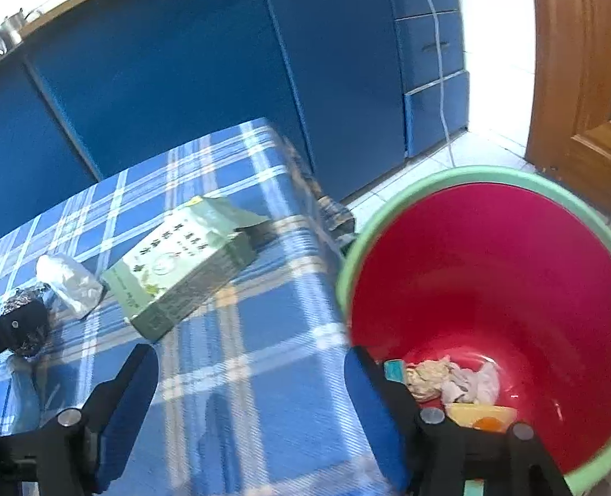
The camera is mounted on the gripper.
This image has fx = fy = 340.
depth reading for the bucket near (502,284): 29.8 cm
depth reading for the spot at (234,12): 52.1 cm
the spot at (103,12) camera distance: 38.2 cm
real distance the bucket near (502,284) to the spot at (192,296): 29.2 cm
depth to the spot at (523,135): 99.9 cm
